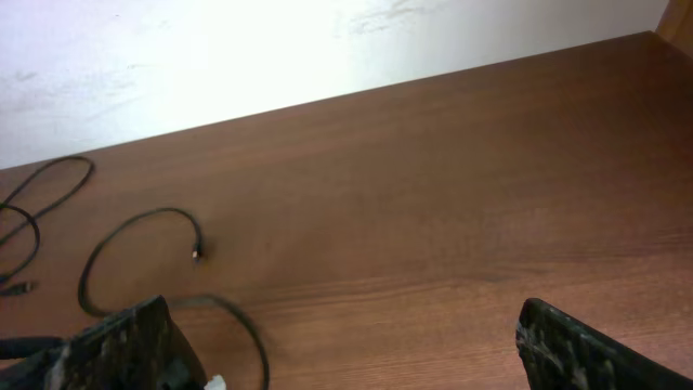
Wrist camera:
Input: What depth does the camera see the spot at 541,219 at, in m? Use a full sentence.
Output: The spot at 541,219 is at a depth of 0.430 m.
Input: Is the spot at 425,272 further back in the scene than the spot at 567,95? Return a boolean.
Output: False
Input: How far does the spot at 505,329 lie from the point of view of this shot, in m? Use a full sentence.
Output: Relative to the camera, the spot at 505,329 sits at a depth of 0.357 m.
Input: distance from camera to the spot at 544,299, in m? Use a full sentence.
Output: The distance from the camera to the spot at 544,299 is 0.369 m.
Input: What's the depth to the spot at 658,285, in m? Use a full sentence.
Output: Measured from the camera, the spot at 658,285 is 0.357 m away.
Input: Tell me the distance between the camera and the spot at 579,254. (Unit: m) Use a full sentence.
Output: The distance between the camera and the spot at 579,254 comes out to 0.393 m.
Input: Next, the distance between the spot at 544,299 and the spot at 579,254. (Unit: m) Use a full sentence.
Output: The segment joining the spot at 544,299 and the spot at 579,254 has a length of 0.073 m.
